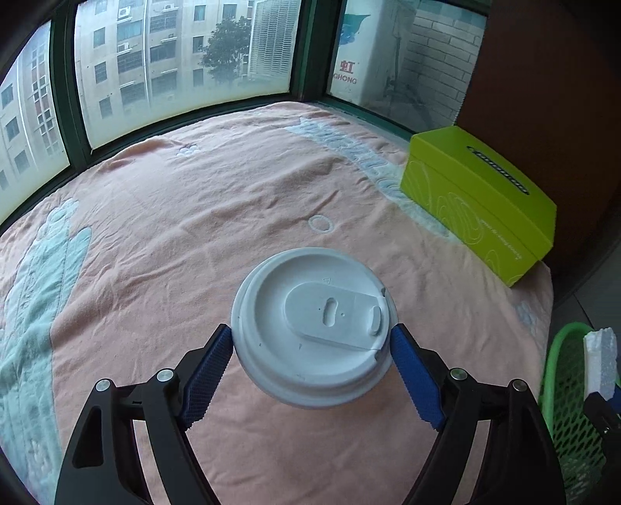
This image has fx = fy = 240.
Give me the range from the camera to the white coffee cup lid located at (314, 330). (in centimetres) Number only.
10.8
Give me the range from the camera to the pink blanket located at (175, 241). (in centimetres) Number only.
20.6
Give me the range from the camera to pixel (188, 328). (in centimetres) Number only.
15.9
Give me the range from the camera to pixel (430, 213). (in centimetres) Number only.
28.3
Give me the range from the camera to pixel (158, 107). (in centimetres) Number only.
36.6
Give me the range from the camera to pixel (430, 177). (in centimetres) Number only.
25.3
